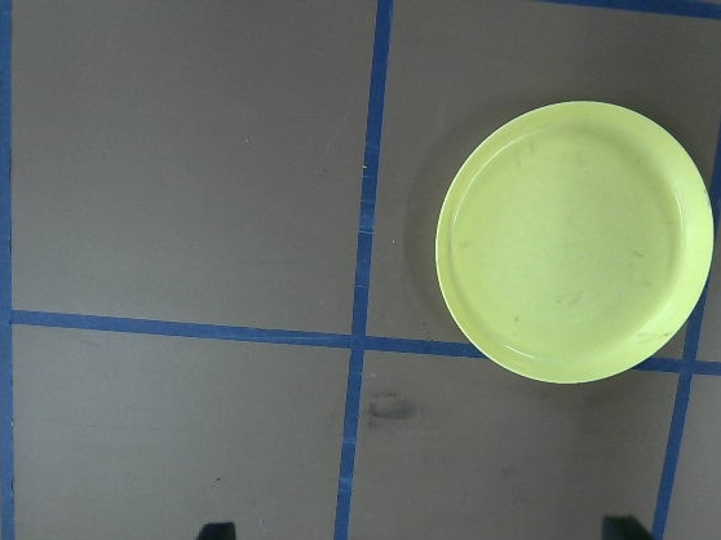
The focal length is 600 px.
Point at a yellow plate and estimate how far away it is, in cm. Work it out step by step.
Location: (575, 231)
Endpoints: (574, 102), (574, 381)
Size in the image = 381 - 102 = 279 px
True size ≈ 18.6 cm
Depth = focal length · true size / size in the image = 600 · 18.6 / 279 = 40.0 cm
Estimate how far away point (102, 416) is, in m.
0.425
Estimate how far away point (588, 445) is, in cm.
43.7
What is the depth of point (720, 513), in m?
0.449
